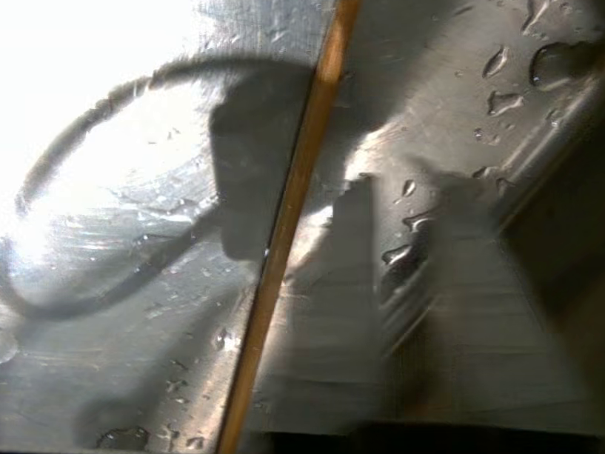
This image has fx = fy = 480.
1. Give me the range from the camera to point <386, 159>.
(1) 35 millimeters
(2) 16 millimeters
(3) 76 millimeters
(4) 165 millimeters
4
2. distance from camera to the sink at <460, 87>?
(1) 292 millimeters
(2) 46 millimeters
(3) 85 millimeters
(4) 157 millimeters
4
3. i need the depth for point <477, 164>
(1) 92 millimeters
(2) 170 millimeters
2
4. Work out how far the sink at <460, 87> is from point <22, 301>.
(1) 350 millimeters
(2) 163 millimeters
2
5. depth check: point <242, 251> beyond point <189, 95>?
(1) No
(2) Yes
2
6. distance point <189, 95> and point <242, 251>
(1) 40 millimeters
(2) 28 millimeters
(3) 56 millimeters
3
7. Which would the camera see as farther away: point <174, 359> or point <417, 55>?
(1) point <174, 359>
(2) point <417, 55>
1
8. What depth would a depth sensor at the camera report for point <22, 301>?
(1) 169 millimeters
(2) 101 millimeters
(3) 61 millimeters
1
